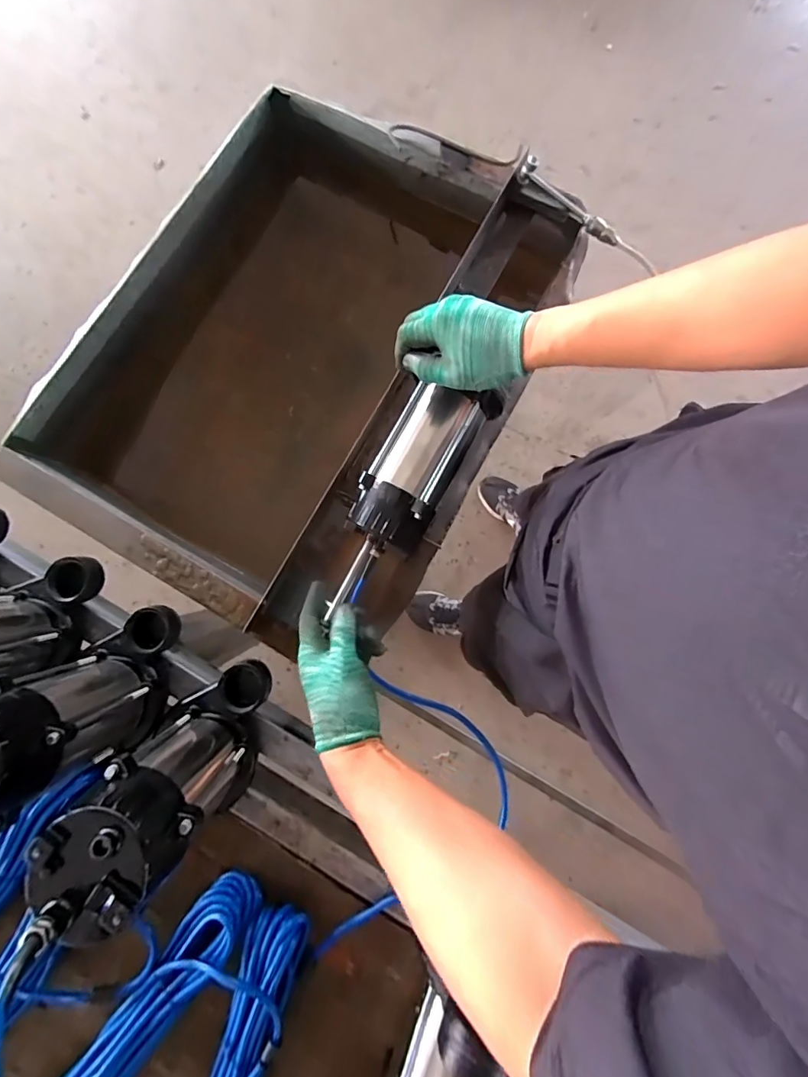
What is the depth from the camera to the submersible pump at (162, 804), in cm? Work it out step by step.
Opposite edges: (32, 926), (271, 688)
True size across the line of sight ≈ 32.0 cm
Apparent size = sqrt((271 - 32)^2 + (926 - 688)^2) = 337 px
Focal length ≈ 460 px
Distance from the camera = focal length * true size / apparent size = 460 * 32.0 / 337 = 43.7 cm
